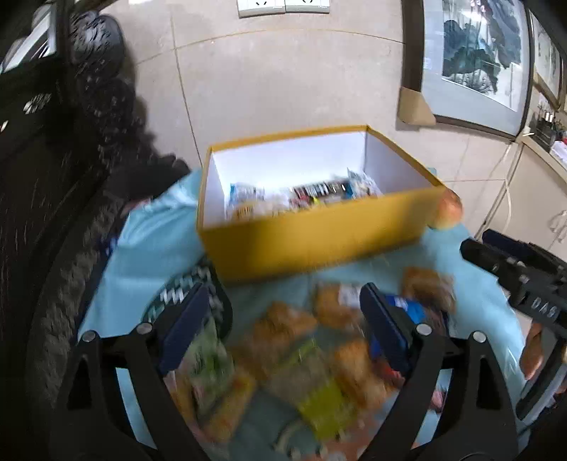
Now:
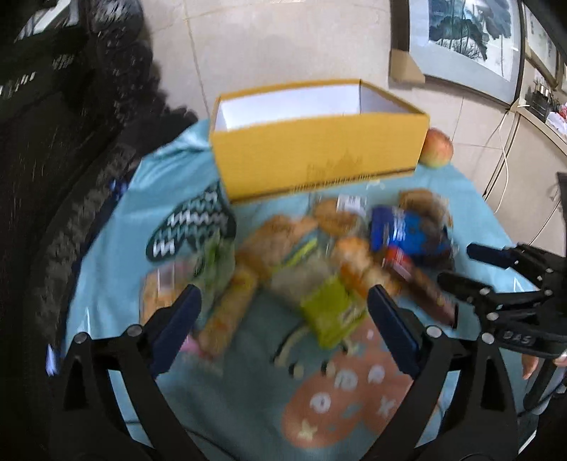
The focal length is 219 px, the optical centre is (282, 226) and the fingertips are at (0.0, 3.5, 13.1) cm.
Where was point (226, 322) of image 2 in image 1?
[230, 422]
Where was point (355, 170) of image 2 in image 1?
[359, 250]
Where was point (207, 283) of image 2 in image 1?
[207, 388]
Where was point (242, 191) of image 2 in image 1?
[237, 276]
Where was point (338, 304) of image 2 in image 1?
[333, 405]
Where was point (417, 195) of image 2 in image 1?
[422, 280]
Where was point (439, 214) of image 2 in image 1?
[443, 300]
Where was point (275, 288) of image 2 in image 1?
[274, 391]
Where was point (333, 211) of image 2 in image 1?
[333, 305]
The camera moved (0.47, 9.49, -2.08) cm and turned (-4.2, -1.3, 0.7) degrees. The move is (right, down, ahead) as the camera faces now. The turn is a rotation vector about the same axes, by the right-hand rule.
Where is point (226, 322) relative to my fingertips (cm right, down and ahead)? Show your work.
In image 1: (230, 422)
Lens distortion: too large to triangulate
Depth by eye: about 18.7 cm
Right of the camera: about -5.3 cm
Down from the camera: about 9.1 cm
Offset = (right, down, depth) - fingertips = (-5.3, 9.1, 18.7) - (0.0, 3.5, 13.1) = (-5.3, 5.6, 5.6) cm
Would the fingertips close on that exact spot? no
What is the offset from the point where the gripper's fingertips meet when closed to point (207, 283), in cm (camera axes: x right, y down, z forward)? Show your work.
In image 1: (207, 388)
Lens distortion: too large to triangulate
Depth by eye: about 20.4 cm
Right of the camera: about -7.5 cm
Down from the camera: about 5.7 cm
Offset = (right, down, depth) - fingertips = (-7.5, 5.7, 20.4) - (0.0, 3.5, 13.1) = (-7.5, 2.2, 7.3) cm
Would the fingertips close on that exact spot? no
